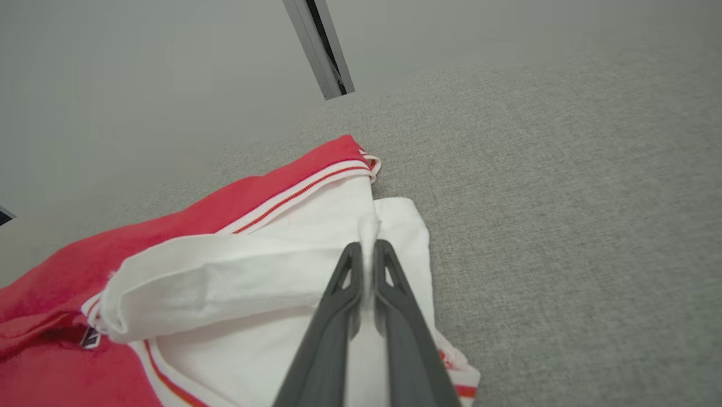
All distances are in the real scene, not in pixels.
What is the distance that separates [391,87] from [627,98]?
18.4 cm

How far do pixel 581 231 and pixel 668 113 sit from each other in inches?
4.15

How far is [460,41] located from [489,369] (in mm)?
584

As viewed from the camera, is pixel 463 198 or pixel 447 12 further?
pixel 447 12

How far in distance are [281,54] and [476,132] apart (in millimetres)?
482

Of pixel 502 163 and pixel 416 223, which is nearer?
pixel 416 223

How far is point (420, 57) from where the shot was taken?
0.57 meters

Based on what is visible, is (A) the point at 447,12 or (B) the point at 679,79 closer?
(B) the point at 679,79

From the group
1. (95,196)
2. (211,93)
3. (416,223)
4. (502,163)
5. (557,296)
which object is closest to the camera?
(557,296)

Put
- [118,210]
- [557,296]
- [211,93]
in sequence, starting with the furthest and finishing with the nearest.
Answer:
[211,93], [118,210], [557,296]

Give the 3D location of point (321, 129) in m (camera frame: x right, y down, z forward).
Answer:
(-0.035, -0.065, 0.264)

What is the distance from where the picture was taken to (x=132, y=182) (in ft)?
1.05

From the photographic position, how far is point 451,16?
1.702ft

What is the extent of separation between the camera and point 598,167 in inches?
5.66

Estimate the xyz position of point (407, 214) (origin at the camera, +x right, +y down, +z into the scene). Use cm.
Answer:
(2.3, 0.5, 14.3)

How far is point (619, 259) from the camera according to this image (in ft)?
0.36

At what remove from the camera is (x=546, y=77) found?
0.22 meters

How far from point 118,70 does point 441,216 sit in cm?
69.5

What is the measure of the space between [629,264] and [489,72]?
0.654ft

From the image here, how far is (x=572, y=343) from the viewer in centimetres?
9.6

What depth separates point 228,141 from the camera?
1.027ft

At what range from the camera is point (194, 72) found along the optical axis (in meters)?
0.57

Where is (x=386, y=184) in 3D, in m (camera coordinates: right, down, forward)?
(0.015, -0.011, 0.179)
